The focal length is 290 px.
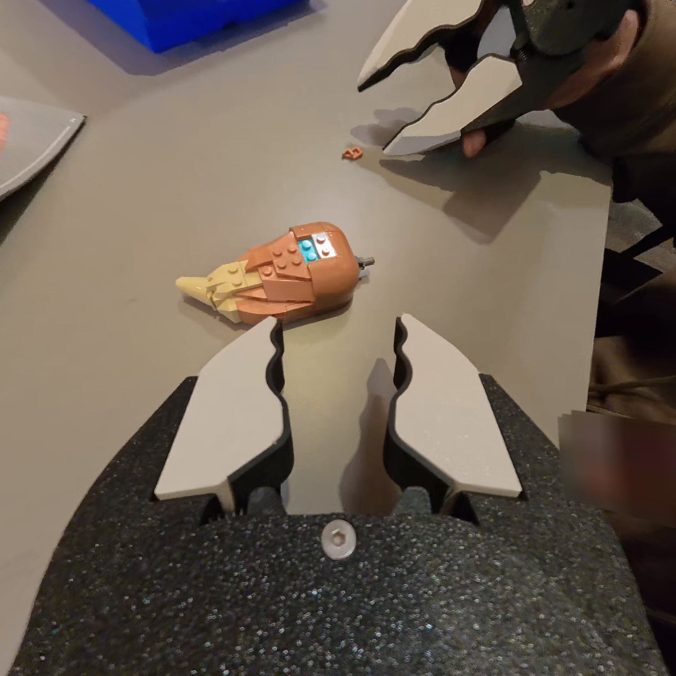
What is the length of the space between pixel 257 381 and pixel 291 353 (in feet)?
0.26

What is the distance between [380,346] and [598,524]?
0.13 meters

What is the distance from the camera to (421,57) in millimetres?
234

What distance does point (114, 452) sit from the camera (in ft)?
0.45

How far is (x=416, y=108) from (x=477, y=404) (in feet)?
0.97

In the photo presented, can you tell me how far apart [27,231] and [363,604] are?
0.24m

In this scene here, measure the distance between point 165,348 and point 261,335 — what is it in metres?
0.08

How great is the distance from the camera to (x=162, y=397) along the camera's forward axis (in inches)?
5.90

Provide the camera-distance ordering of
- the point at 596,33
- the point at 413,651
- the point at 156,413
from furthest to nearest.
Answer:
the point at 596,33 > the point at 156,413 > the point at 413,651

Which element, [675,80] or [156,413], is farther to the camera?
[675,80]

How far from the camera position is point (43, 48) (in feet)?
0.73

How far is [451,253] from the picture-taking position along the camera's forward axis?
213 mm

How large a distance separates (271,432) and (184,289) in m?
0.12

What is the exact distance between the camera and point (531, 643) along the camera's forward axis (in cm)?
3.9

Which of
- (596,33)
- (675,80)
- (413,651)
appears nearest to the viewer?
(413,651)

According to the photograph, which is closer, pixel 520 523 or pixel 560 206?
pixel 520 523

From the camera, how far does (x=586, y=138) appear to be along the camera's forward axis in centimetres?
26.6

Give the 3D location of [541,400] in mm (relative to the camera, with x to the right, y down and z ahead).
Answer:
(127, 39, 181)

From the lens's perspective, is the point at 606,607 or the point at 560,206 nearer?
the point at 606,607

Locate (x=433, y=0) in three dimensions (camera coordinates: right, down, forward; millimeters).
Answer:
(59, -207, 181)

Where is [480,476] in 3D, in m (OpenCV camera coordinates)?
(0.031, 0.030, 0.063)

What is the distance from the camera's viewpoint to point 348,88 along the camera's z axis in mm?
263

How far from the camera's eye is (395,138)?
0.21 meters
